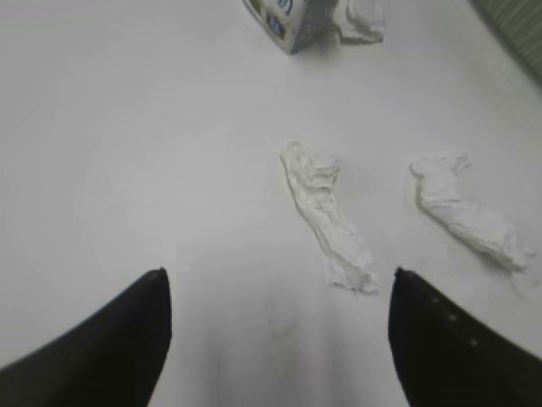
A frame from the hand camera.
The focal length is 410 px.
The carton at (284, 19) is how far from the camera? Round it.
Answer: 30 cm
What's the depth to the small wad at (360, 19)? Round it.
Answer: 33 cm
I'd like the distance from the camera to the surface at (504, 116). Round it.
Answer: 35 cm
